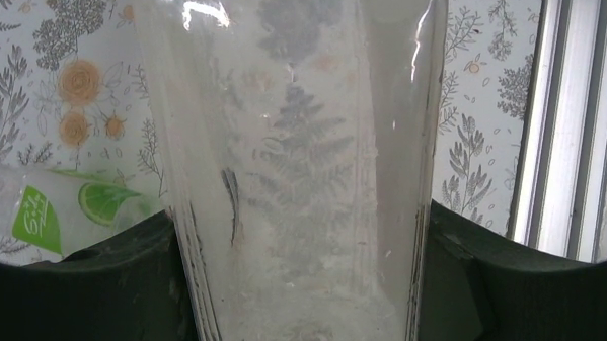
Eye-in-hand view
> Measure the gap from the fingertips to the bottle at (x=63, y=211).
About 8.8 inches
